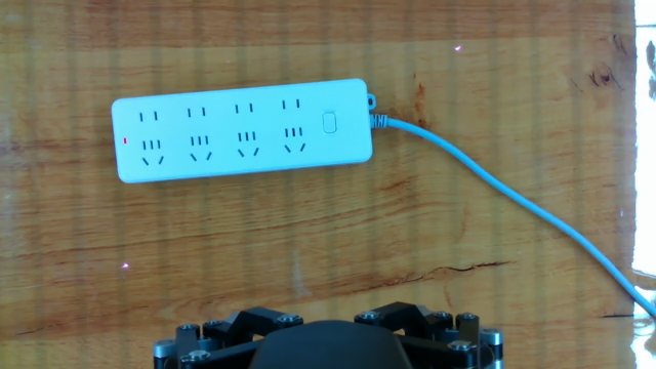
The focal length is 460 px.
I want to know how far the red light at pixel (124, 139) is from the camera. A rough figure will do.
41 centimeters or so.
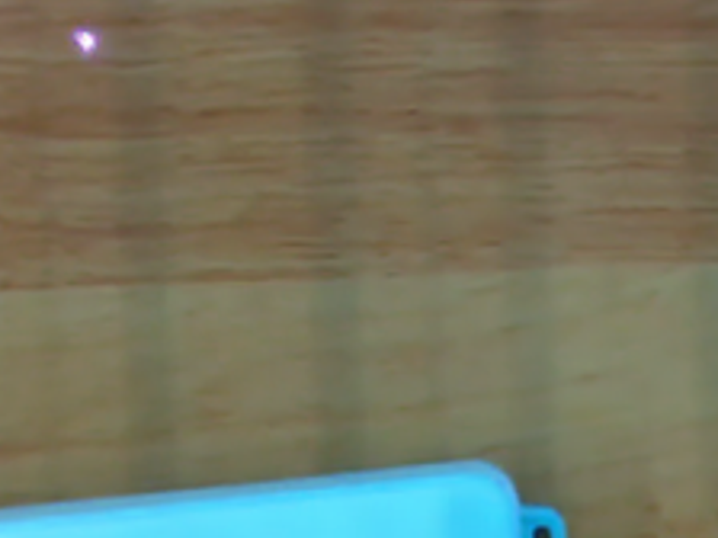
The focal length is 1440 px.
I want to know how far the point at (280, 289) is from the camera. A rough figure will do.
31 centimeters or so.
